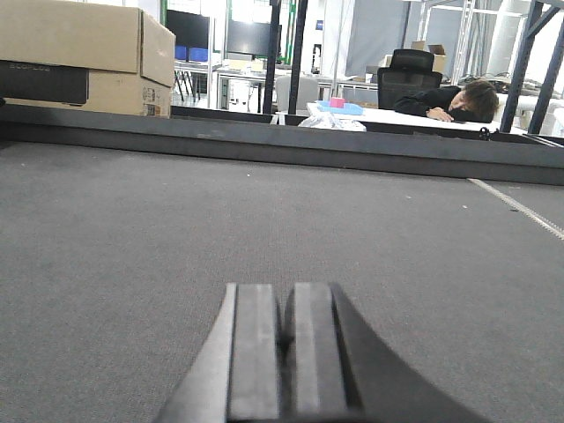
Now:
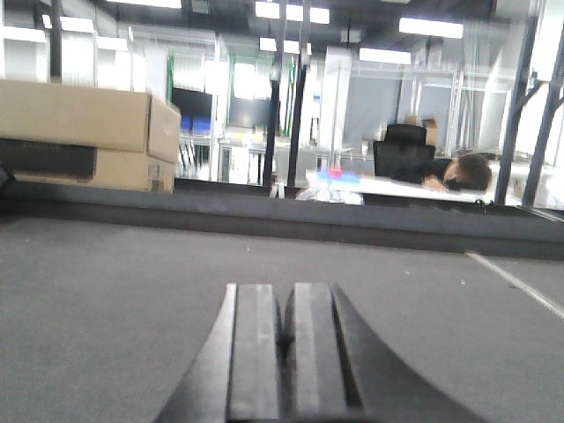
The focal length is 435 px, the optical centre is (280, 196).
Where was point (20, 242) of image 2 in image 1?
[16, 166]
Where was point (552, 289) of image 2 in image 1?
[554, 213]
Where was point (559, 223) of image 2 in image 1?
[562, 150]
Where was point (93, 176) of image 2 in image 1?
[86, 99]
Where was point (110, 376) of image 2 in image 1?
[112, 291]
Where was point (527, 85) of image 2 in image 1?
[543, 7]
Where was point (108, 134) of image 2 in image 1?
[99, 54]
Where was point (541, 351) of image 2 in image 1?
[540, 270]
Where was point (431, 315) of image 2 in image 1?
[431, 237]
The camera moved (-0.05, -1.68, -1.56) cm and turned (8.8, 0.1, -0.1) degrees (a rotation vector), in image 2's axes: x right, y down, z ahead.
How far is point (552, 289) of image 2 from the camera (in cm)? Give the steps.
In image 1: (554, 213)
Lens distortion: small
Corrected for the turn = (554, 213) rotated by (-8.8, -0.1, 0.1) degrees = (558, 281)
Shift in y = 281 − 289 = -8 px, too small to triangulate
Depth by eye ≈ 75.2 cm
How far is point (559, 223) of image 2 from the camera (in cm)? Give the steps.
In image 1: (562, 150)
Lens distortion: small
Corrected for the turn = (562, 150) rotated by (-8.8, -0.1, 0.1) degrees = (560, 218)
Shift in y = 218 − 223 = -5 px, too small to triangulate
Depth by eye ≈ 94.8 cm
